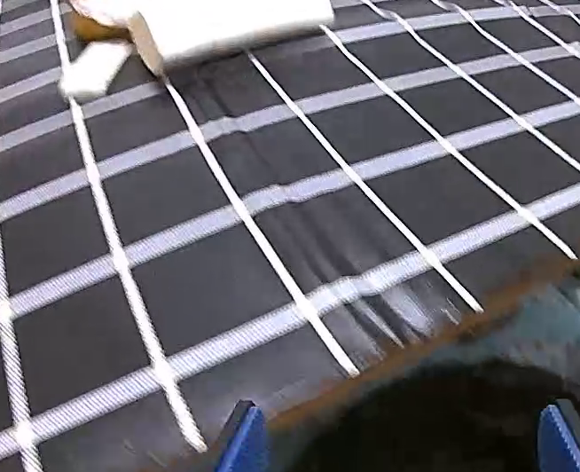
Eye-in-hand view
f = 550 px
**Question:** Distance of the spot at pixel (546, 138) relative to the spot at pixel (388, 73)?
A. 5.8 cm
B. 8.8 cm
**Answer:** B.

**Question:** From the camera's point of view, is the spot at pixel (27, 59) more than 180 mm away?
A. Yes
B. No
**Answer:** A.

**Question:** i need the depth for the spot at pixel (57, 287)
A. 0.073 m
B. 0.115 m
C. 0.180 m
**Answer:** C.

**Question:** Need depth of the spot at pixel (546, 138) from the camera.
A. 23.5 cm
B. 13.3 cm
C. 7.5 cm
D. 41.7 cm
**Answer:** A.

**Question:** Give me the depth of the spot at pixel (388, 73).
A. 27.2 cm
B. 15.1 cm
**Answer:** A.

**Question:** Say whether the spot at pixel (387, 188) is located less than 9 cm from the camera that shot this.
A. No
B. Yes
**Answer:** A.

